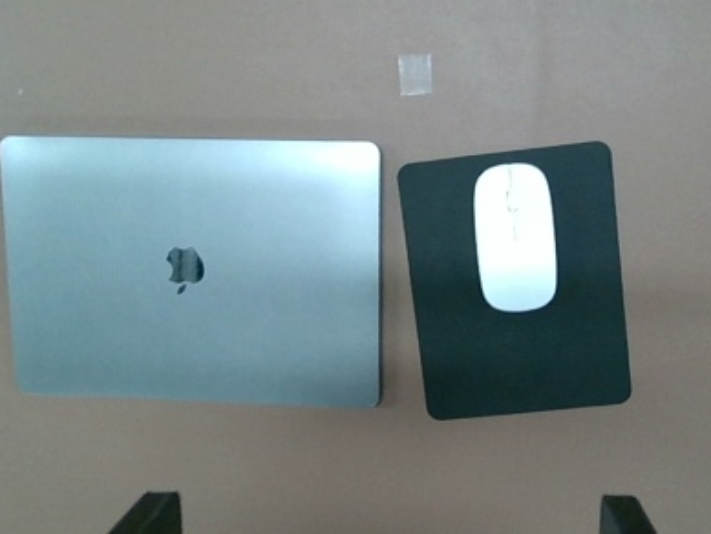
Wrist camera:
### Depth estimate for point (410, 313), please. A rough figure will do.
Roughly 56 cm.

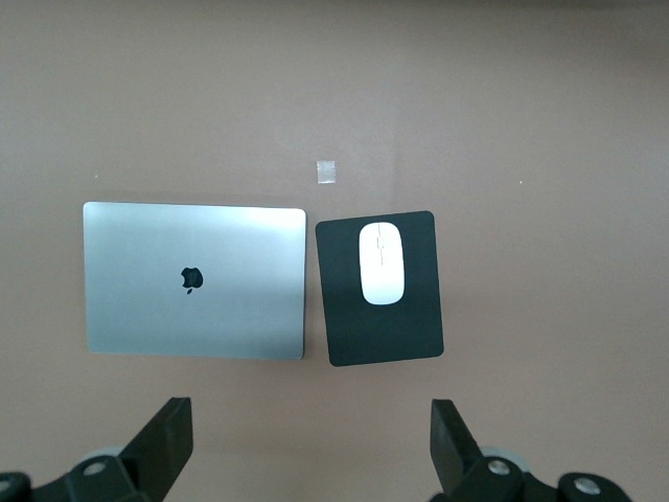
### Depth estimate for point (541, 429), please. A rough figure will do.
Roughly 59 cm.

